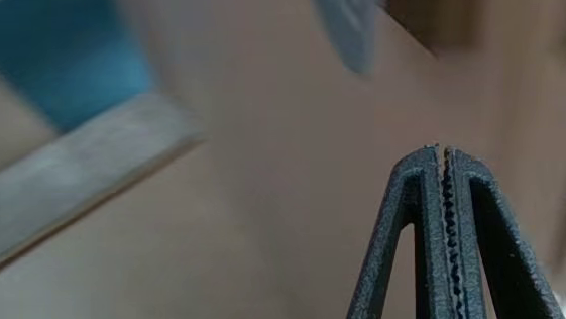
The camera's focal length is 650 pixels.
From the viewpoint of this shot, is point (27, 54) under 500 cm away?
Yes
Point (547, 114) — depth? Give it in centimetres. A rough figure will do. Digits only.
30
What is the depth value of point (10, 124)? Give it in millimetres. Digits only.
1687
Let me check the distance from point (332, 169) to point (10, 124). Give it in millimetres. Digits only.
1304
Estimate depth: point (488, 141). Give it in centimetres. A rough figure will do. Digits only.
30
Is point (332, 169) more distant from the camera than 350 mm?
Yes
